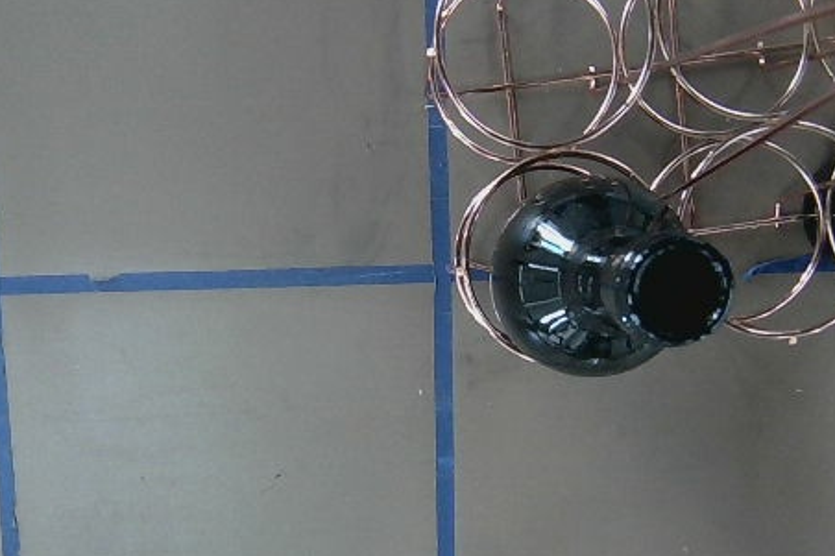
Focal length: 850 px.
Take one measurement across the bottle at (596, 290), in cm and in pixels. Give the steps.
Physical span ≈ 6.9 cm
Edges: (536, 359), (668, 209)
Span in pixels = √((668 − 536)² + (359 − 209)²) = 200 px
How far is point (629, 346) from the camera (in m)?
0.288
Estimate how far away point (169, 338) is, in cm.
46.5
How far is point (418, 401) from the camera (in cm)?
46.8
